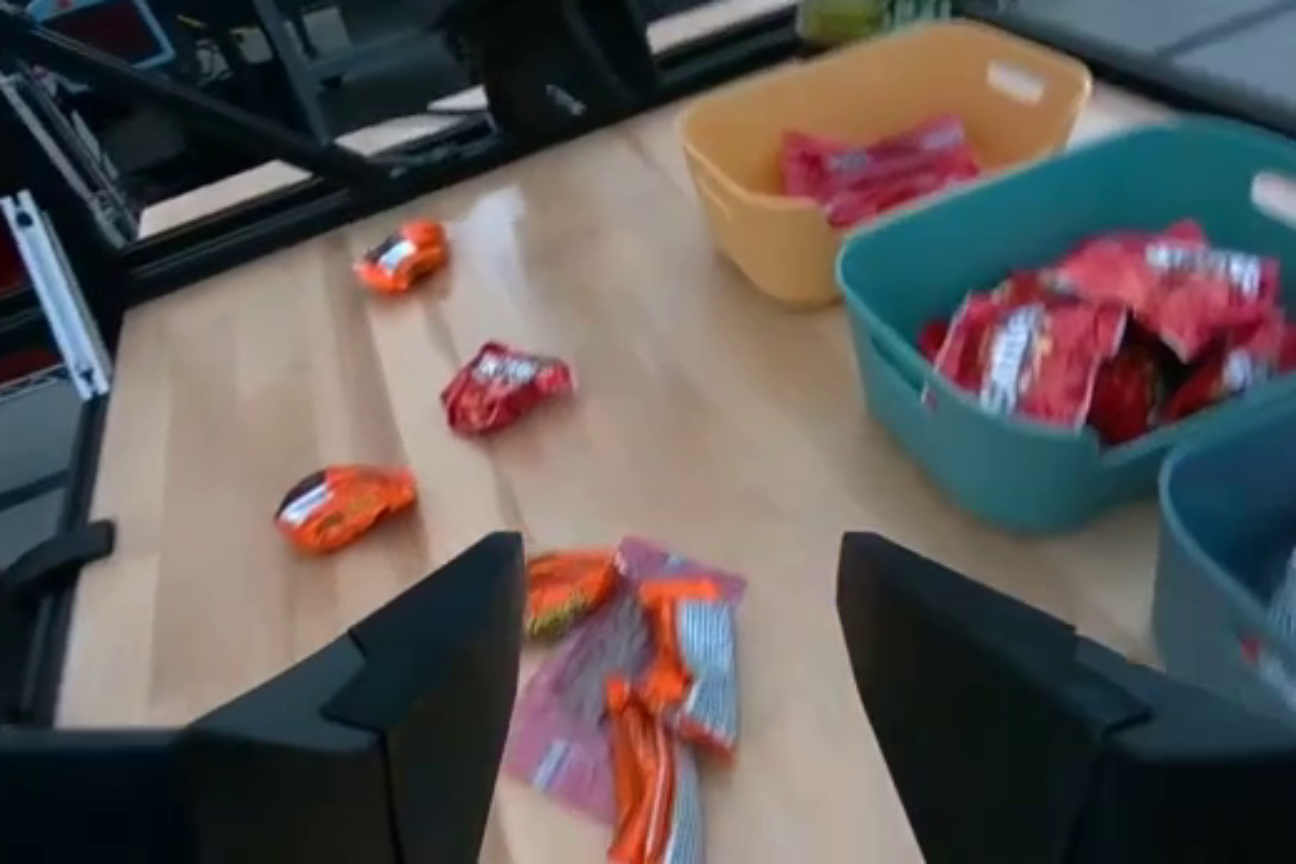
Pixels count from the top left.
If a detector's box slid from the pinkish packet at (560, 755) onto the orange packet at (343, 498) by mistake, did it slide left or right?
left
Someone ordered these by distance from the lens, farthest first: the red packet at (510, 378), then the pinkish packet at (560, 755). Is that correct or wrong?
correct
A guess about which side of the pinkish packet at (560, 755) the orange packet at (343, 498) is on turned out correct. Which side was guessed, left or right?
left
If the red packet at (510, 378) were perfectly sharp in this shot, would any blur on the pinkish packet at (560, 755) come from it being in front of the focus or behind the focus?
in front of the focus
